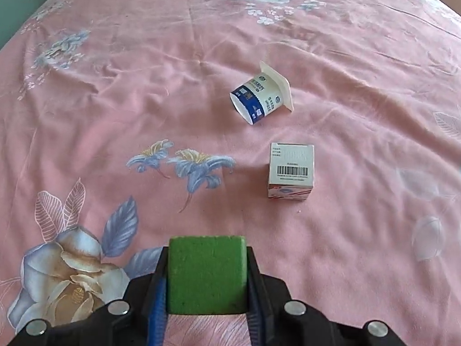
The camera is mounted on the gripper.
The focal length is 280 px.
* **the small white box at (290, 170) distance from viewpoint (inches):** 9.7
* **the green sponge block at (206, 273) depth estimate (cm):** 9.4
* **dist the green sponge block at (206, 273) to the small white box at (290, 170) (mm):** 178
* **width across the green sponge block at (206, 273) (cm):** 2.8
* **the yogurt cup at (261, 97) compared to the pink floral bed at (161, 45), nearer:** yogurt cup
